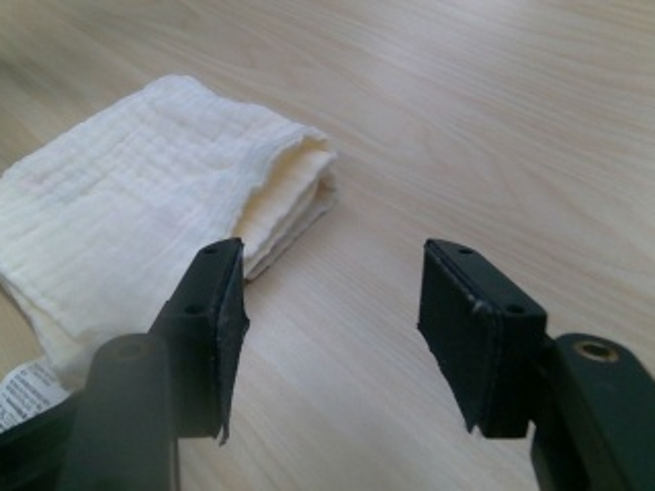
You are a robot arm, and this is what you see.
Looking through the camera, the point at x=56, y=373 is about 15.9 cm away.
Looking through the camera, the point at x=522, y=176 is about 21.7 cm away.
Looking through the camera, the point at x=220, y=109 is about 21.8 cm away.
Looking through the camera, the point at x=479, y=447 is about 15.0 cm away.
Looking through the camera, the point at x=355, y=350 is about 17.0 cm away.
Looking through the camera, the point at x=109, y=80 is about 28.6 cm away.
